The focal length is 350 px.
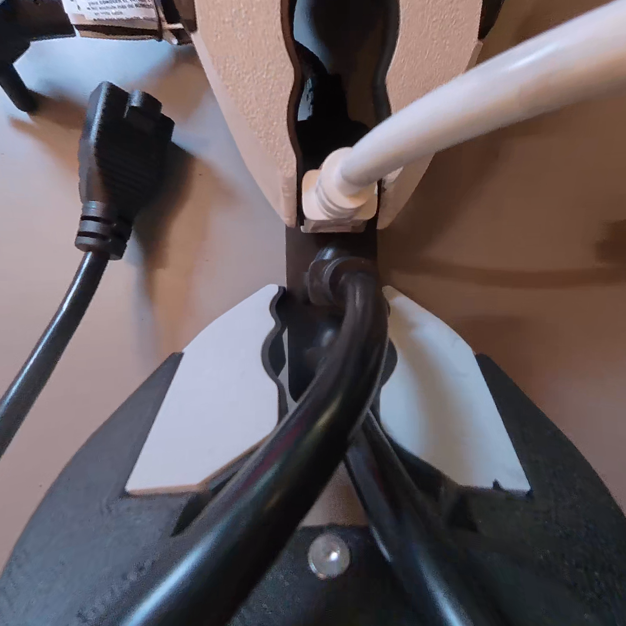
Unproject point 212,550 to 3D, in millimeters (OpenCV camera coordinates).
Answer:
(-12, 29, 44)

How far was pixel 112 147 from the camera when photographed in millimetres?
140

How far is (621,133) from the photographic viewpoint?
171 millimetres

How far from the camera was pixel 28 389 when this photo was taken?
118 millimetres

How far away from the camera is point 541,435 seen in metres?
0.069

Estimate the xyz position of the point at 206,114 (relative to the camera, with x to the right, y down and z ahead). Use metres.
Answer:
(-0.048, -0.092, 0.165)

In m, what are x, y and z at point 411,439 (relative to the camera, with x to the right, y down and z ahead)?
(0.020, 0.026, 0.070)

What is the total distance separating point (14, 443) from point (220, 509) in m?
0.175

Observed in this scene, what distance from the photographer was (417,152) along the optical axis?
0.062 metres

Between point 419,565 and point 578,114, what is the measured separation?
0.218 meters

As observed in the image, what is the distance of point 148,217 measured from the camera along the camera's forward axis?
0.166 meters

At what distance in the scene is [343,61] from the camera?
166mm

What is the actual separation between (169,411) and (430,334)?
0.230 ft

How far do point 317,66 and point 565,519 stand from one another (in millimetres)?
175

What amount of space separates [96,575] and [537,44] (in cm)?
9.3

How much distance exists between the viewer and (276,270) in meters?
0.169

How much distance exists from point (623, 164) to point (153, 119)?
22.5cm

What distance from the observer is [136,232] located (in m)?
0.166
